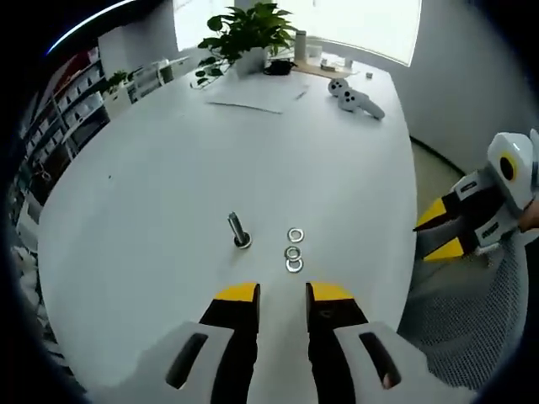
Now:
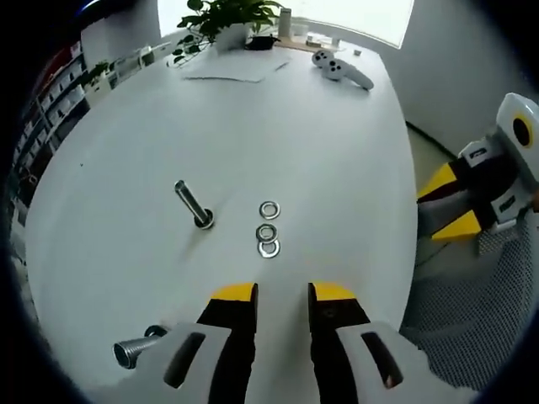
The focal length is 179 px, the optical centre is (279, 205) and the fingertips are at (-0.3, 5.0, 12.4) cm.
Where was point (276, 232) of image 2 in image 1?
[300, 252]
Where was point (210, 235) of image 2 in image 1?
[247, 253]
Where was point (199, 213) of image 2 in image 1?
[240, 235]
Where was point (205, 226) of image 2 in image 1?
[242, 246]
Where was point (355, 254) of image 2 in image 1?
[362, 270]
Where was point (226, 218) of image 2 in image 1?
[259, 239]
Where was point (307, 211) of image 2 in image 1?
[325, 236]
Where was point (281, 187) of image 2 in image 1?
[304, 215]
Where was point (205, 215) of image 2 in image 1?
[244, 237]
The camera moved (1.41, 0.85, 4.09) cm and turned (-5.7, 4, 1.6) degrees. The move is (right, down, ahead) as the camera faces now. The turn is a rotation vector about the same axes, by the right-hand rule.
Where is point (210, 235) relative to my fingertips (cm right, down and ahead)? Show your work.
In image 1: (247, 253)
Lens distortion: too large to triangulate
Depth: about 15.2 cm
Right of the camera: about -6.3 cm
Down from the camera: about 2.7 cm
From the fingertips = (right, down, depth) - fingertips = (-6.3, 2.7, 15.2) - (-0.3, 5.0, 12.4) = (-6.0, -2.3, 2.8) cm
Between the fingers? no
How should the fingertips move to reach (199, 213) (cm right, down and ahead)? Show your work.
In image 1: (240, 235)
Lens distortion: too large to triangulate
Depth: about 13.6 cm
Right of the camera: about -6.6 cm
Down from the camera: about 0.7 cm
From the fingertips = (right, down, depth) - fingertips = (-6.6, 0.7, 13.6) - (-0.3, 5.0, 12.4) = (-6.3, -4.3, 1.2) cm
Between the fingers? no
